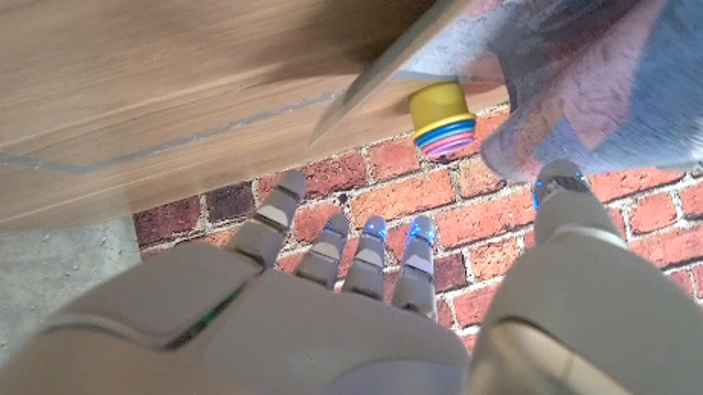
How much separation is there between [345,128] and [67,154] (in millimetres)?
278

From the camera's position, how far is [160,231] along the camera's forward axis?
63.5cm

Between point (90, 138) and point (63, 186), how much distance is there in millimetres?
137

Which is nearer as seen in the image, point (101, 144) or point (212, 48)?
point (212, 48)

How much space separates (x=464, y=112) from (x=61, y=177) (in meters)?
0.42

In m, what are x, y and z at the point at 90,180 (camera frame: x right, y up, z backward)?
(-0.277, 0.016, -0.406)

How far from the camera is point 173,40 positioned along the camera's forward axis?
0.21 m

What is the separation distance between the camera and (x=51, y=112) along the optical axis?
0.25 m

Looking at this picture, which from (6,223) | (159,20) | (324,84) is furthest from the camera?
(6,223)

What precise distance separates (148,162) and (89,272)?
343 mm

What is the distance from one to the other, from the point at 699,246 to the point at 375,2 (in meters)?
0.71

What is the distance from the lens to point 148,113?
0.29 m

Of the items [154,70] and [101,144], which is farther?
[101,144]

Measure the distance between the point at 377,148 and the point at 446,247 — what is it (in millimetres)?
202

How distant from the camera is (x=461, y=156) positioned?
583 mm

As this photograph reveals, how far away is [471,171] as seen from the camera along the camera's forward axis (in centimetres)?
57.9

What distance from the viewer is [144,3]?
0.584 ft

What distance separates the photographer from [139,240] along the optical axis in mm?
639

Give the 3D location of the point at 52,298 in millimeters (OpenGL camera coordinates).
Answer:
(-438, -140, -559)

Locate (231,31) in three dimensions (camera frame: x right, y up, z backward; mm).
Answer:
(-69, 91, -216)

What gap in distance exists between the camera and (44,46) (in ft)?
0.63

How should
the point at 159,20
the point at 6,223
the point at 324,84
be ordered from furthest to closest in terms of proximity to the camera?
the point at 6,223
the point at 324,84
the point at 159,20

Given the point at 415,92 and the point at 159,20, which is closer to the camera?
the point at 159,20
